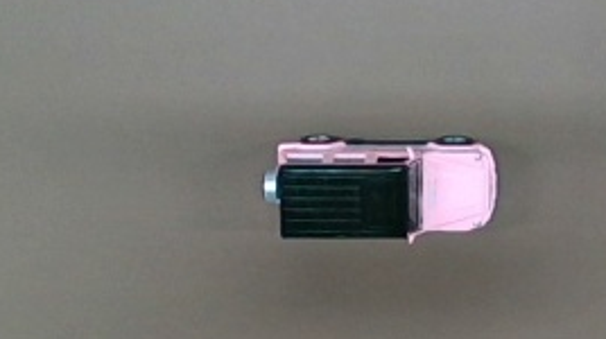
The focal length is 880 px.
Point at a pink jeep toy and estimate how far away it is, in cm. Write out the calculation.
Pixel: (335, 186)
Endpoints: (263, 188), (496, 188)
Apparent size = 496 - 263 = 233 px
True size ≈ 13.0 cm
Depth = focal length * true size / apparent size = 880 * 13.0 / 233 = 49.1 cm
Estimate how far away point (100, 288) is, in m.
0.55
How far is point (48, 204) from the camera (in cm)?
53.5
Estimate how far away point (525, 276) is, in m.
0.54
